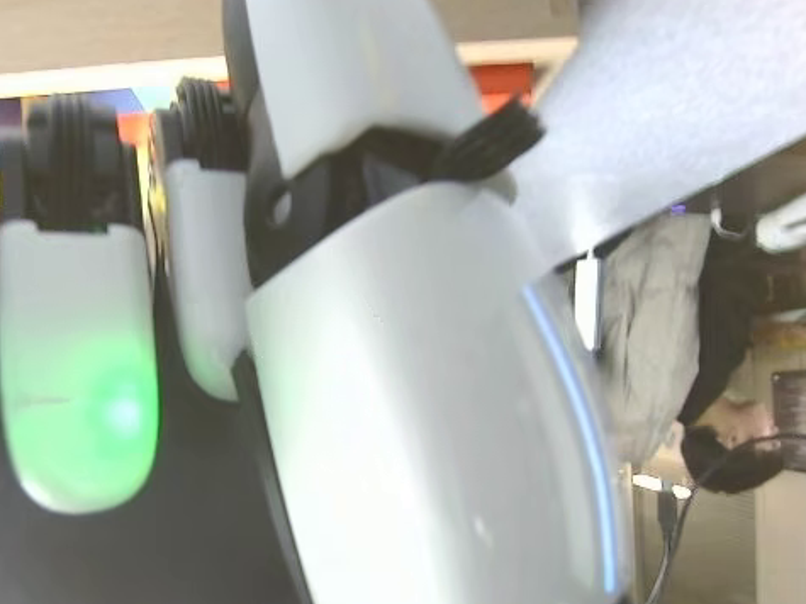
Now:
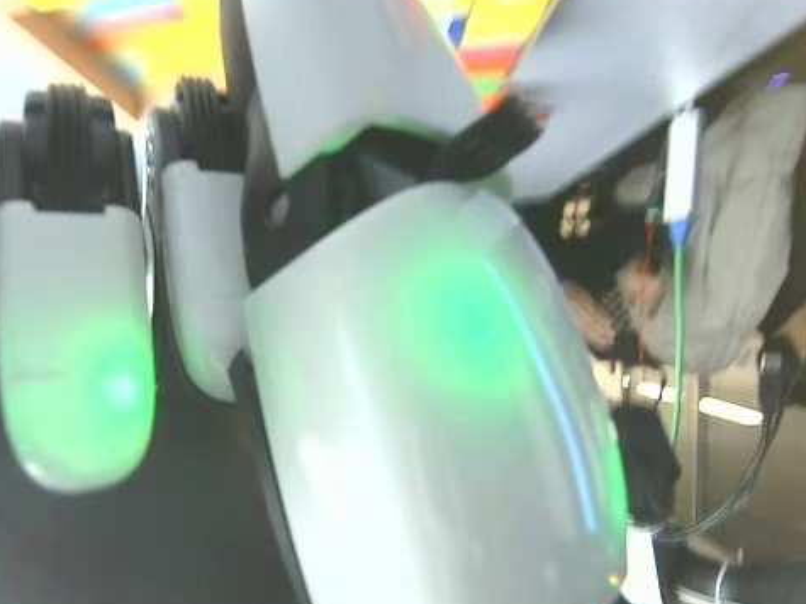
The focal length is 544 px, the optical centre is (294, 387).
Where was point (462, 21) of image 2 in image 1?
hidden
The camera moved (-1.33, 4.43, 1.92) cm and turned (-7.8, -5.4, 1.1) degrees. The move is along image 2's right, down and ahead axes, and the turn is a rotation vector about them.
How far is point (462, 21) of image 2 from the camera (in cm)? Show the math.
Same point in image 1: hidden, so can't triangulate
Depth by eye ≈ 24.2 cm
